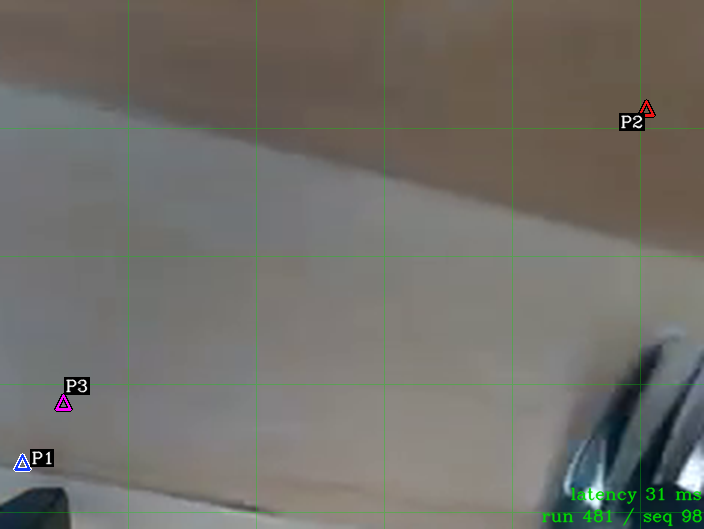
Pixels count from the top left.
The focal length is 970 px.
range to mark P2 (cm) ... 8.7
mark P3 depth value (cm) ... 11.0
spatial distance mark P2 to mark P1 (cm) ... 8.2
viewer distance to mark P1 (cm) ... 11.7
